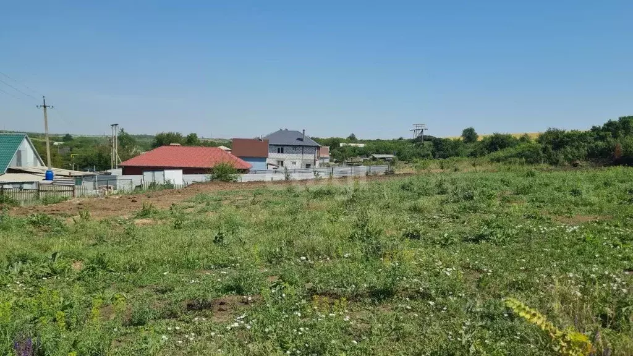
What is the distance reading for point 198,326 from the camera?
199 inches

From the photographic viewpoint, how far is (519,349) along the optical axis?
409 centimetres

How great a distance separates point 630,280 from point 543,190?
12.0 m

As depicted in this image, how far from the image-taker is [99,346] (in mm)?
4312

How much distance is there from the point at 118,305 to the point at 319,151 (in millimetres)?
70085

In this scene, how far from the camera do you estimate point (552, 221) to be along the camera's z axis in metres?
11.0

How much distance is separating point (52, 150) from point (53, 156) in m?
7.62

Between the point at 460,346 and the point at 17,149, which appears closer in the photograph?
the point at 460,346

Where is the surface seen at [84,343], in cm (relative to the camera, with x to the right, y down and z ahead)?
(-228, 162, 425)

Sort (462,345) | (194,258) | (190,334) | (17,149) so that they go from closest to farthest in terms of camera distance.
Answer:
(462,345)
(190,334)
(194,258)
(17,149)

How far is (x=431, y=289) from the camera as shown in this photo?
19.4 feet

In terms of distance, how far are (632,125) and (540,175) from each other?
75.0ft

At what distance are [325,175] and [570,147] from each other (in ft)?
68.5

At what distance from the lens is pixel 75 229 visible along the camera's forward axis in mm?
11781

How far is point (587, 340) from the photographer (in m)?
2.90

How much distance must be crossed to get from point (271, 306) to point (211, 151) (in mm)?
40890

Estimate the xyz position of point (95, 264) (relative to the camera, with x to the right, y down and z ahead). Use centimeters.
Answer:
(-394, 154, 770)

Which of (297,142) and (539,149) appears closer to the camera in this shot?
(539,149)

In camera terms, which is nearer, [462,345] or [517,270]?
[462,345]

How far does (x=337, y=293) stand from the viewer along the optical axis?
19.6ft

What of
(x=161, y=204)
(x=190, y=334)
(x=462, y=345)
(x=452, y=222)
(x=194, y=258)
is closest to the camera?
(x=462, y=345)

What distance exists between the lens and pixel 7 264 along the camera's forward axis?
25.2ft

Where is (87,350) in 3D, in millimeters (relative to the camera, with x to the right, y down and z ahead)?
(-2205, 1658, 4160)
